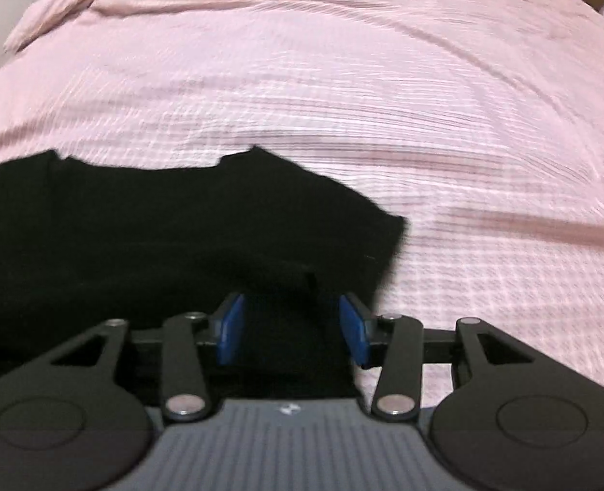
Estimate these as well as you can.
How far is the spot at pixel (524, 22) from me, looking through this camera? Roughly 60.9 centimetres.
Which sits closer to the camera, the spot at pixel (305, 341) or the spot at pixel (316, 457), in this frame? The spot at pixel (316, 457).
Is the separation between the spot at pixel (21, 7) and the camera under 300 centimetres? Yes or no? Yes.
The spot at pixel (163, 51) — depth? Roughly 44.3 centimetres.
Would the spot at pixel (45, 128) be farther from the viewpoint than the spot at pixel (62, 374)? Yes or no? Yes.
Using depth, how far is the spot at pixel (163, 51) from the spot at pixel (305, 341)? Roughly 46.9 centimetres.
